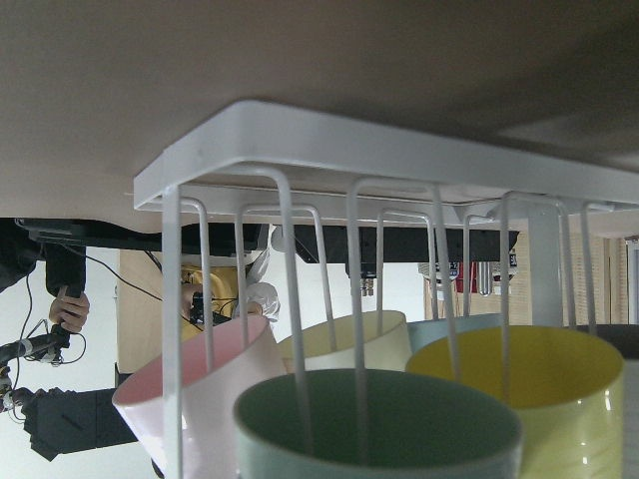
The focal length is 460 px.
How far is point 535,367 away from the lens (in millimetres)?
194

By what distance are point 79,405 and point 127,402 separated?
3.083ft

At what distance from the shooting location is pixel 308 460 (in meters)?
0.094

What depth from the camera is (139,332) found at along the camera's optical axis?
3.425ft

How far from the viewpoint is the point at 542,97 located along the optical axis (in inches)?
4.35

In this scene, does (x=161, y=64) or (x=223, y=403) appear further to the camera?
(x=223, y=403)

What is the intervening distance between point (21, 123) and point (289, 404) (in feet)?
0.369

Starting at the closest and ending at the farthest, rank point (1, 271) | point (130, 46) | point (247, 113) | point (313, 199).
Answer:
point (130, 46), point (247, 113), point (313, 199), point (1, 271)

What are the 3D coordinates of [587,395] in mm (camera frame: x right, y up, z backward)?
(81, -46, -140)

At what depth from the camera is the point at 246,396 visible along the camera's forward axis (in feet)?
0.438

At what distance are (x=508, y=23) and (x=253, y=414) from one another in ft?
0.374

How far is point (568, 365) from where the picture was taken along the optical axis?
0.185 m

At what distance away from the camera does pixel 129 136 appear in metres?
0.143

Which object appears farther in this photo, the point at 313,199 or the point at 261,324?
the point at 313,199

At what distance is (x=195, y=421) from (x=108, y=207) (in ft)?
0.691

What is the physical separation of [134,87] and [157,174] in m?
0.075

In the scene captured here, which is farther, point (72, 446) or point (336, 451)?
point (72, 446)

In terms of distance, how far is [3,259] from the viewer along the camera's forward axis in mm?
1267

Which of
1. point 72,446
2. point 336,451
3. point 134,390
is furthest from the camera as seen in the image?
point 72,446

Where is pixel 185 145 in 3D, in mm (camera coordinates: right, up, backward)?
(-41, 30, -142)

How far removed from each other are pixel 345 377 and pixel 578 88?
0.357ft

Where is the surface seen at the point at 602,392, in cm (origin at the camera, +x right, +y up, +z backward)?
(8.6, -4.6, -14.1)

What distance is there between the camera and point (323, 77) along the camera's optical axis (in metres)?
0.097
